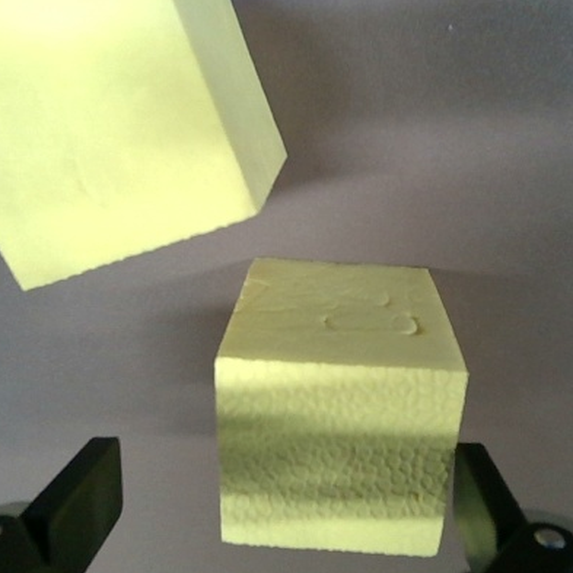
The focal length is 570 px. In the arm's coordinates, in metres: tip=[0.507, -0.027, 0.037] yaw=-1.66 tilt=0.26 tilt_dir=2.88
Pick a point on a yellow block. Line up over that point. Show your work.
Yellow block: pixel (78, 69)
Spot straight below the gripper: (288, 470)
Offset right in the picture ≈ -0.036 m
Offset up in the picture ≈ 0.112 m
Picture right, in the arm's axes = (cos(yaw), sin(yaw)) = (cos(-1.66), sin(-1.66)) = (-0.089, -0.996)
Picture up, in the arm's axes = (-sin(yaw), cos(yaw)) = (0.996, -0.089)
Move = offset right · picture right + offset up · picture up = -0.036 · (-0.089, -0.996) + 0.112 · (0.996, -0.089) = (0.115, 0.026) m
Goal = tip + move = (0.507, -0.027) + (0.115, 0.026) = (0.622, -0.001) m
Length of the move = √(0.115² + 0.026²) = 0.118 m
Lined up before the move (within 0.02 m)? 0.118 ≥ 0.02, so no
